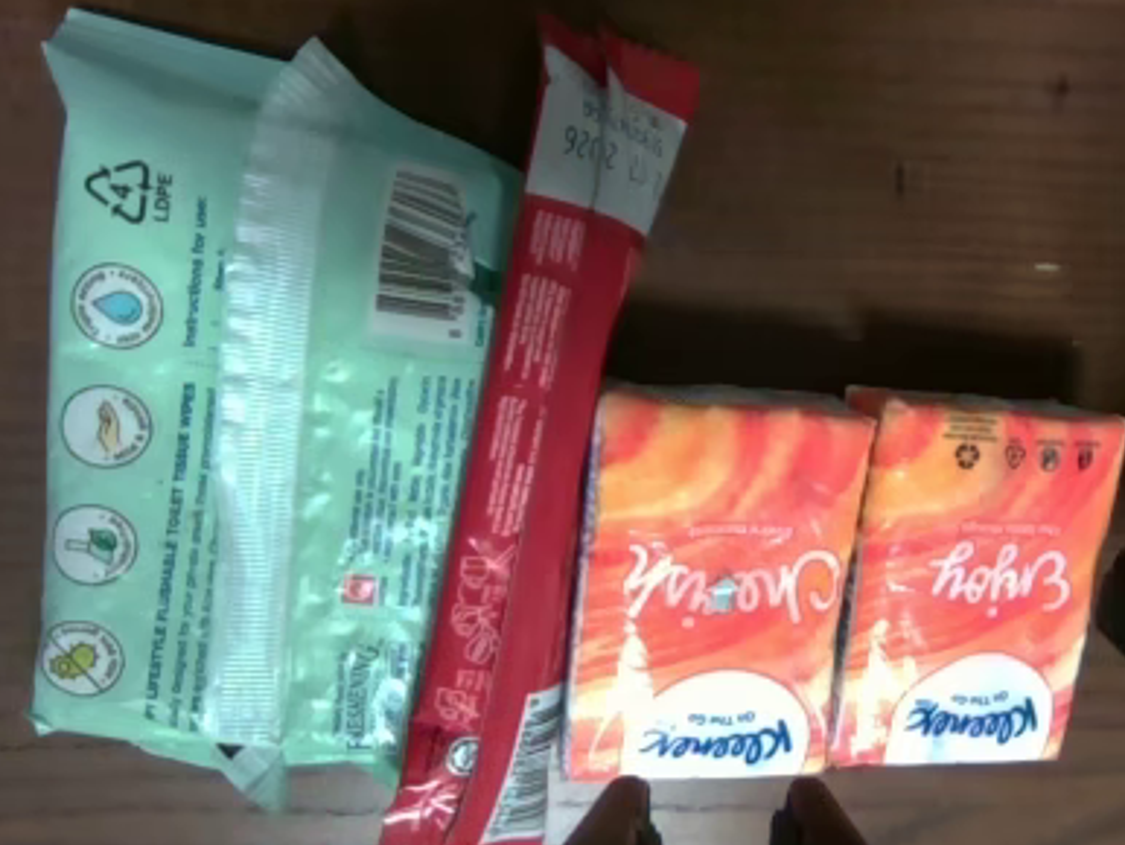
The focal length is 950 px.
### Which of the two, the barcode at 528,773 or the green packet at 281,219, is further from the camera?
The barcode, it's more distant.

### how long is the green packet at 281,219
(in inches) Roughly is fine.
Maybe 5 inches.

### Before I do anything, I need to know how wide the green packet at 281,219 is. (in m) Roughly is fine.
Around 0.06 metres, I'd say.

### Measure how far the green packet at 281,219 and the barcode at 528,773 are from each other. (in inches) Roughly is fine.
Around 4 inches, point to point.

